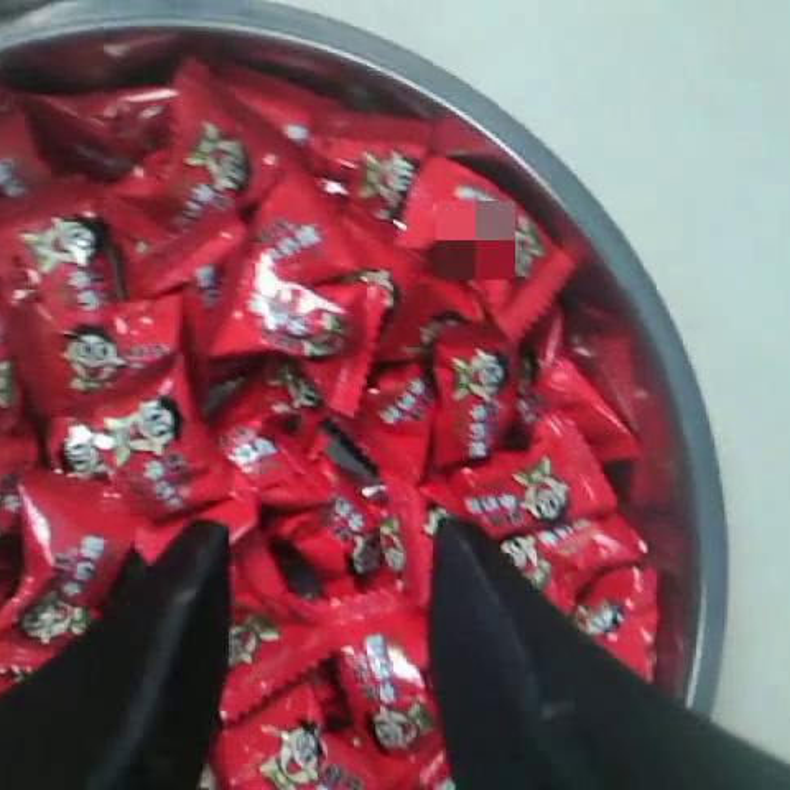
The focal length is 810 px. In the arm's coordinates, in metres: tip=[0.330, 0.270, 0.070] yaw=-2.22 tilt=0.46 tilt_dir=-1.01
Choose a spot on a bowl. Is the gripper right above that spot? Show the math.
Bowl: at (68, 45)
Going straight down, the gripper lands at: (279, 520)
Error right in the image ~ -0.048 m
Error up in the image ~ 0.102 m
Image right, in the arm's axes = (cos(yaw), sin(yaw)) = (cos(-2.22), sin(-2.22)) = (-0.605, -0.797)
Image up, in the arm's axes = (-sin(yaw), cos(yaw)) = (0.797, -0.605)
Move = error right * image right + error up * image up = -0.048 * (-0.605, -0.797) + 0.102 * (0.797, -0.605) = (0.110, -0.023) m
New position = tip + move = (0.330, 0.270) + (0.110, -0.023) = (0.440, 0.247) m
Distance to move = sqrt(0.110**2 + (-0.023)**2) = 0.112 m
Lined up (within 0.02 m)? 0.112 >= 0.02, so no
